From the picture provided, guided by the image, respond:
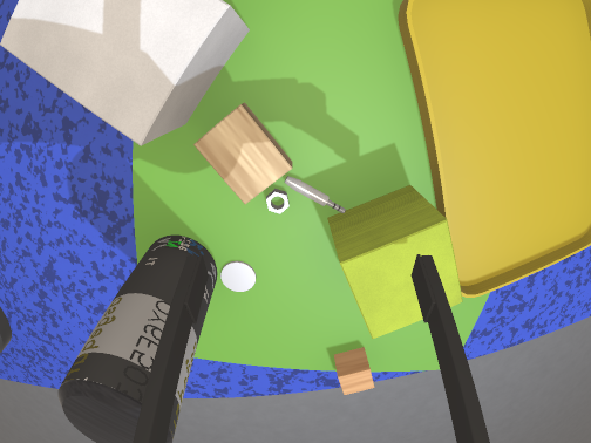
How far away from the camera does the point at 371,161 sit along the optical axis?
0.663 ft

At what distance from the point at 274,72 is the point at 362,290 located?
13.0 centimetres

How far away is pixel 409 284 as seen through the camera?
0.170 m

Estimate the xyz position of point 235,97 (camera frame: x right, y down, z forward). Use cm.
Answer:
(-3.6, -7.1, 18.5)

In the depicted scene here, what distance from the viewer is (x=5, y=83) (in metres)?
0.171

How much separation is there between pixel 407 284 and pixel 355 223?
4.7 centimetres

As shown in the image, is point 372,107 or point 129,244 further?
point 129,244

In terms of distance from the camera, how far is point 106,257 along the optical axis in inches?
8.98

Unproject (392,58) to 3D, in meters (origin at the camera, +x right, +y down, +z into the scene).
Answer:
(0.056, -0.096, 0.176)

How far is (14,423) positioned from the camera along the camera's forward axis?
1457mm

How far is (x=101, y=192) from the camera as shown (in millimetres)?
208

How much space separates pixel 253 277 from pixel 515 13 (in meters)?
0.255

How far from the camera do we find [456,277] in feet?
0.556

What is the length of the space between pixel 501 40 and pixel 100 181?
282 mm

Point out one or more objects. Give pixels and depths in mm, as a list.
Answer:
- block [244, 154]: 181 mm
- box [122, 34]: 109 mm
- plug [312, 193]: 203 mm
- cube [389, 253]: 162 mm
- coin [238, 275]: 231 mm
- nut [277, 208]: 209 mm

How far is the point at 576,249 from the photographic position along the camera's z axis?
0.219 meters
